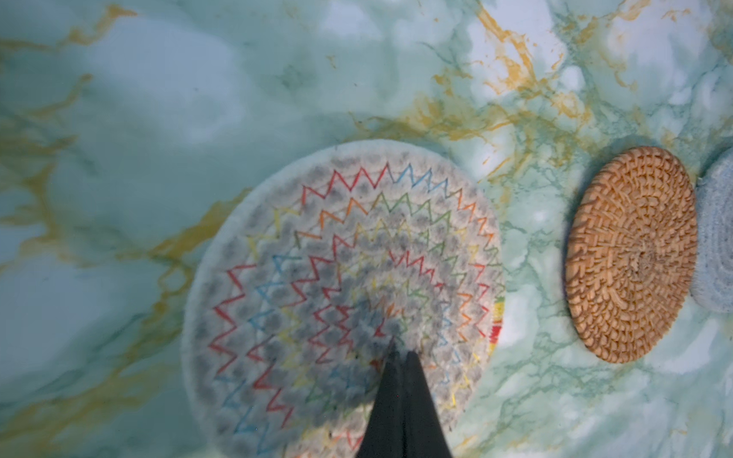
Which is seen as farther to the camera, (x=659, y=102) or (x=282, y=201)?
(x=659, y=102)

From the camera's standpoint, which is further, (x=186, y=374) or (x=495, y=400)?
(x=495, y=400)

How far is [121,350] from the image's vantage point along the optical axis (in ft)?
0.27

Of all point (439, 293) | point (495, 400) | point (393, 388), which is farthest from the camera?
point (495, 400)

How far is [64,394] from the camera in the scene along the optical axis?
0.267 ft

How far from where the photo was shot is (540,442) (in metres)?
0.14

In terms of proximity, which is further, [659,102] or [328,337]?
[659,102]

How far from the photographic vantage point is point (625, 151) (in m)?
0.12

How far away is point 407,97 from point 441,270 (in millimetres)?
58

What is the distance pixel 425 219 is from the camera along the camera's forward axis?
0.10 meters

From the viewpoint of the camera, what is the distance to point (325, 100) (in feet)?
0.29

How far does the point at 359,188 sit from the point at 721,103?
0.24 metres

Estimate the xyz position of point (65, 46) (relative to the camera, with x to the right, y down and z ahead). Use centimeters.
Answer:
(-6.7, -3.9, 7.1)

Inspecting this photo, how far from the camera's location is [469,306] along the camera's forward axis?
0.11 metres

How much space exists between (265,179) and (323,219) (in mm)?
20

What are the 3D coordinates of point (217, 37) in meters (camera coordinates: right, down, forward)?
(-0.039, -0.048, 0.077)

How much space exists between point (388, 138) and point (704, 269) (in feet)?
0.70

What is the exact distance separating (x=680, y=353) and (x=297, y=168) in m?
0.26

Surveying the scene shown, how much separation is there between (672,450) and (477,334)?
20.2cm

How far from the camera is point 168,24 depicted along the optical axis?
74mm

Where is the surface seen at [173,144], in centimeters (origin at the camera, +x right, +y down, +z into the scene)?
(-4.9, -2.1, 7.9)

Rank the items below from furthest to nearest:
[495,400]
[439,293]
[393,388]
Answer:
[495,400] > [439,293] > [393,388]

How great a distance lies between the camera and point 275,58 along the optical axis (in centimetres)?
8.2
